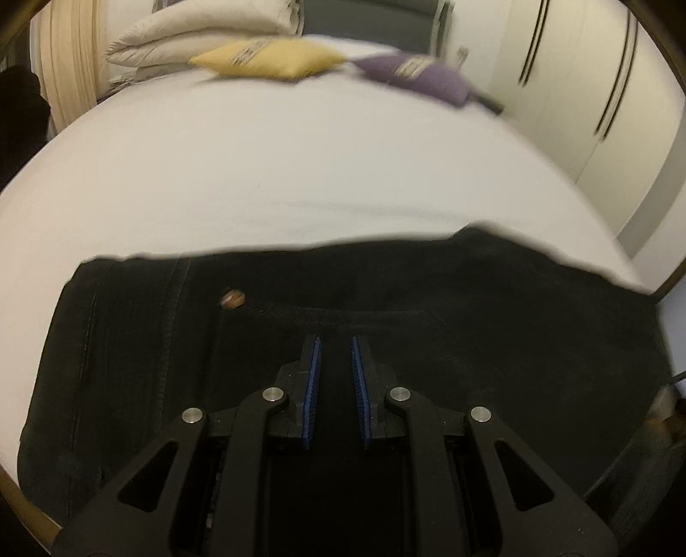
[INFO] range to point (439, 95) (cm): 63.3
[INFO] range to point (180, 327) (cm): 13.0
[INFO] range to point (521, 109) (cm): 134.8
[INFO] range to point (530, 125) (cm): 131.2
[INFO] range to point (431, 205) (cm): 33.2
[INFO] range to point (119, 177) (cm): 31.0
